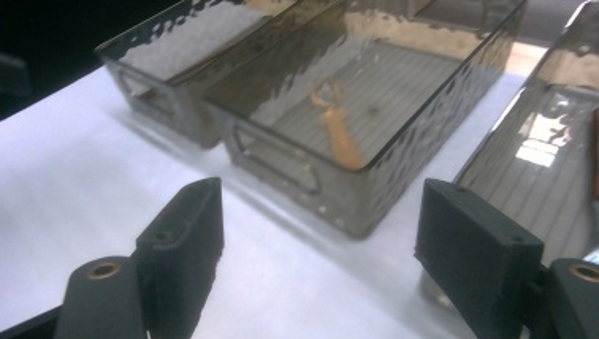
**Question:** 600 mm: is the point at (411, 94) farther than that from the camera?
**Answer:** no

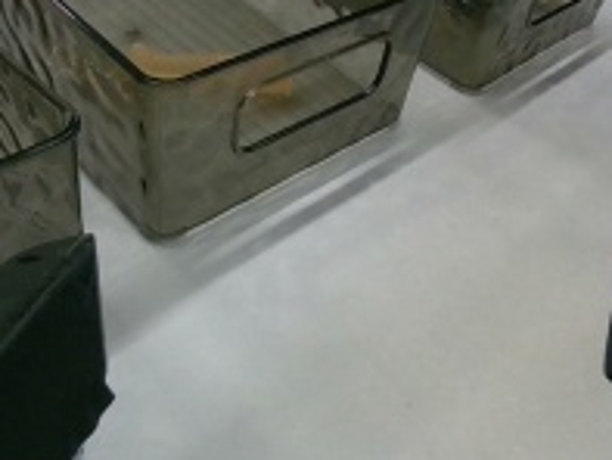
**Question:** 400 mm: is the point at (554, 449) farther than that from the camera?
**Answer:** no

